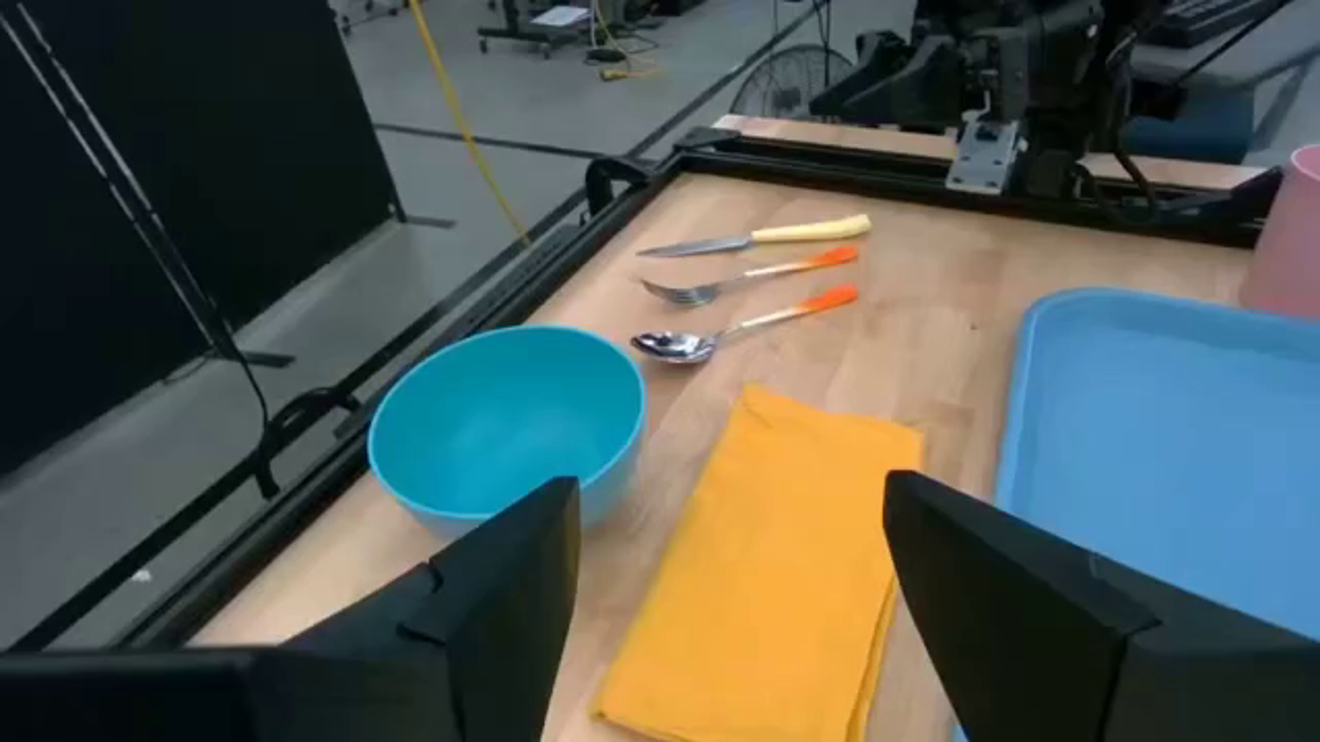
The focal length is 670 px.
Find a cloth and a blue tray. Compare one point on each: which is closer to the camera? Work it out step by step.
Cloth: pixel (753, 646), depth: about 31.7 cm
Blue tray: pixel (1162, 450), depth: about 39.6 cm
Comparison: 31.7 < 39.6
Closer: cloth
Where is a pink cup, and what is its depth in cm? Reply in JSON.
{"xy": [1281, 287], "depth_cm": 46.8}
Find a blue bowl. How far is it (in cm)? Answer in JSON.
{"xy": [516, 411], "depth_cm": 42.6}
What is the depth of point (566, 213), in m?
2.48
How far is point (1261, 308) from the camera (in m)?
0.49
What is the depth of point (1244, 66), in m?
0.72
